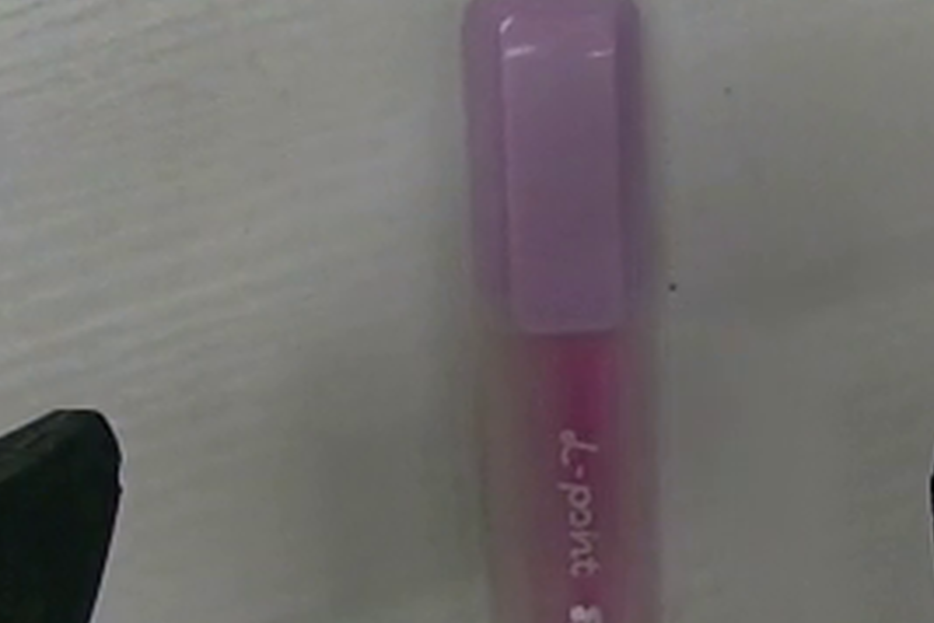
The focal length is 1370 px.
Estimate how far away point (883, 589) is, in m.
0.21
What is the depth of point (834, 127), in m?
0.20
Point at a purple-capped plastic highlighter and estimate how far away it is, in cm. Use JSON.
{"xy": [554, 50], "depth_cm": 17.3}
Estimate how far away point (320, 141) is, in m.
0.19
